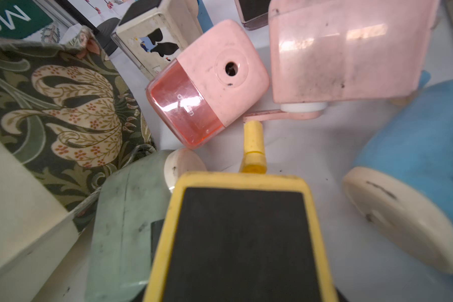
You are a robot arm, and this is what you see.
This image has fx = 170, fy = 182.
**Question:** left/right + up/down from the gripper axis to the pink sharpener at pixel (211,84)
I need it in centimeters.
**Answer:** 1.6 cm left and 7.1 cm up

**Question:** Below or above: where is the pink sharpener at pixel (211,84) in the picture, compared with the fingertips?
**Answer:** above

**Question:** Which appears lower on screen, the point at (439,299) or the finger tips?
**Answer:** the point at (439,299)

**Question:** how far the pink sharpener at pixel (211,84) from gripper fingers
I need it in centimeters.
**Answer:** 8.9 cm

